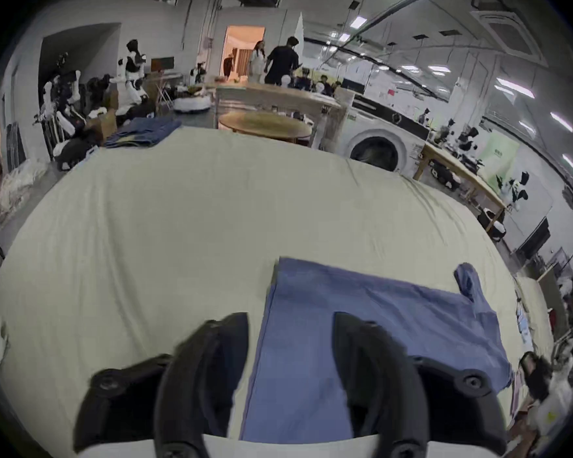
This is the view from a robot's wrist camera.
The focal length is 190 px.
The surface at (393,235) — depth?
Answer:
40.1 cm
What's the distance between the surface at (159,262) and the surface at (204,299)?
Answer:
9.2 cm
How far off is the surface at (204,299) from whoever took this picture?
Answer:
21.6 cm
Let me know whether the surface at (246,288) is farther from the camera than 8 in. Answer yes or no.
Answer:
yes
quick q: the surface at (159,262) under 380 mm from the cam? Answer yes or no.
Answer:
yes
